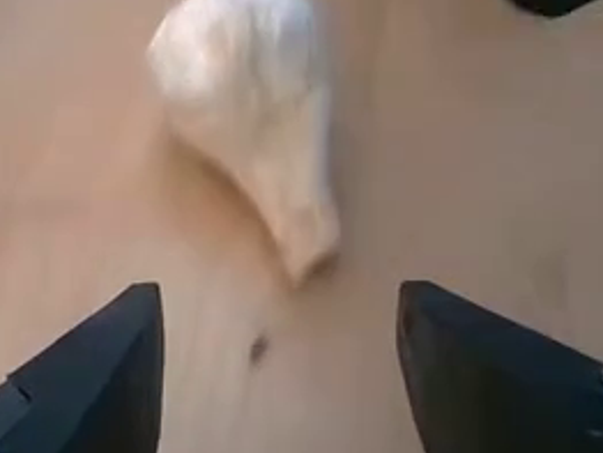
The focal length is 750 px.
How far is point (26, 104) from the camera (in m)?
0.186
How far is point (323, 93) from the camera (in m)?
0.157
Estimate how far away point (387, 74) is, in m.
0.194
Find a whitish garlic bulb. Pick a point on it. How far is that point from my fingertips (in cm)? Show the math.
Where the fingertips would meet: pixel (277, 328), depth ≈ 11.0 cm
Whitish garlic bulb: pixel (240, 65), depth ≈ 15.1 cm
Forward = object depth - fingertip depth = 15.1 - 11.0 = 4.1 cm
Right of the fingertips ≈ -0.4 cm
Down from the fingertips ≈ -4.6 cm
Total distance = √(forward² + right² + down²) = √(4.1² + (-0.4)² + (-4.6)²) = 6.2 cm
